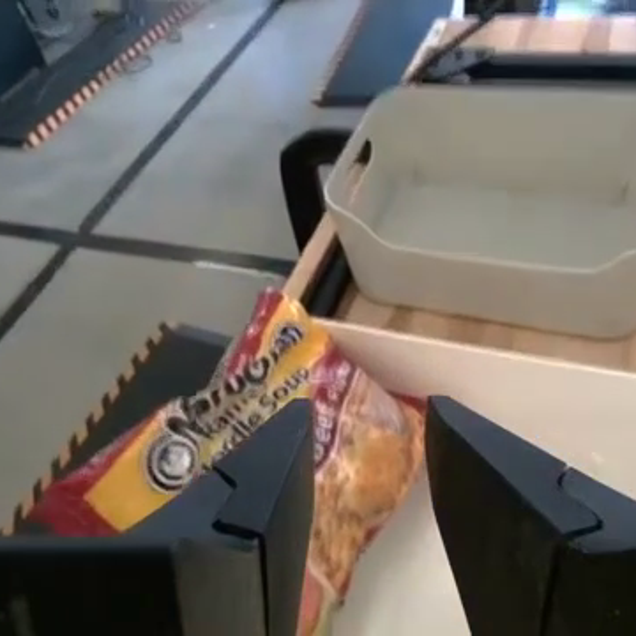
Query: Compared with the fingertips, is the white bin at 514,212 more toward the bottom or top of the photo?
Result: top
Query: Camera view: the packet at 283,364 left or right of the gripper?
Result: left
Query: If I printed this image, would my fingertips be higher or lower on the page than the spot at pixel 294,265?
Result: lower
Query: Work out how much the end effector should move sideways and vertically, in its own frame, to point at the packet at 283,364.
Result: left: 2.4 centimetres, then down: 4.3 centimetres
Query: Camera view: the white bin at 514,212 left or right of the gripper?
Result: right
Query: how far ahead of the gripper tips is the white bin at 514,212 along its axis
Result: 29.7 centimetres
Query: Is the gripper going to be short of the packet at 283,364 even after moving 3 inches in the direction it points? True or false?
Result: true
